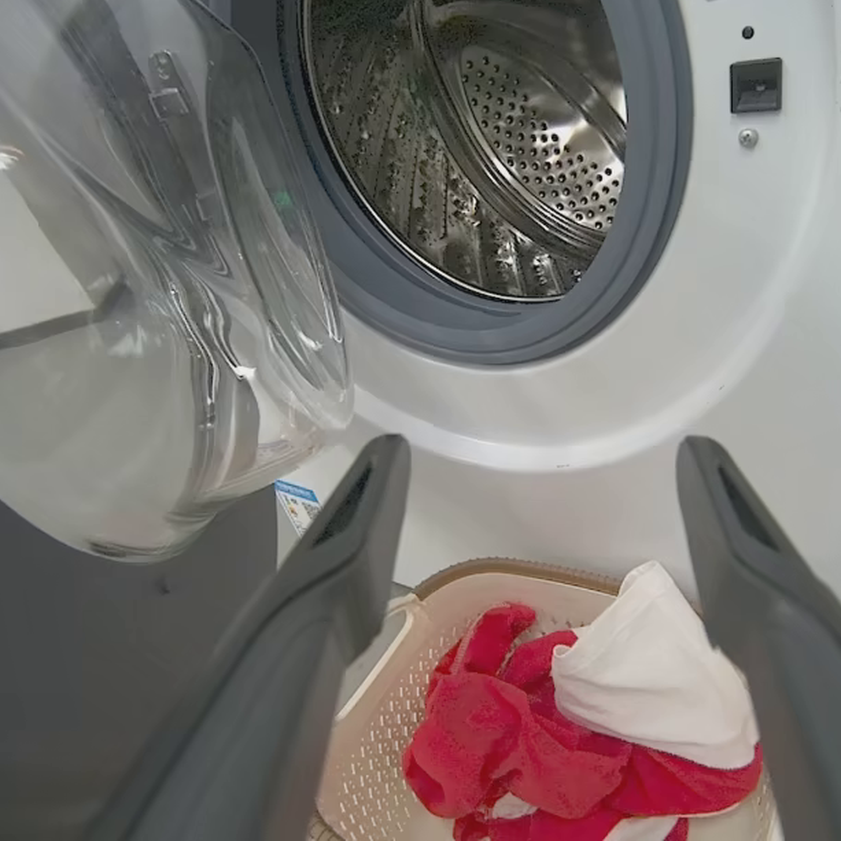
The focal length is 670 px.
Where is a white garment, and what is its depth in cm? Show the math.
Pixel: (652, 678)
Edges: (597, 618), (702, 763)
Size in the image = sqrt((702 - 597)**2 + (763 - 618)**2) = 179 px
True size ~ 11.7 cm
Depth = focal length * true size / size in the image = 670 * 11.7 / 179 = 43.8 cm
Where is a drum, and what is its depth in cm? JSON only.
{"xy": [480, 100], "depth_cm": 81.4}
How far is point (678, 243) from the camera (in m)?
0.371
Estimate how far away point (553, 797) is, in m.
0.447
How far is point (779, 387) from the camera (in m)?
0.364
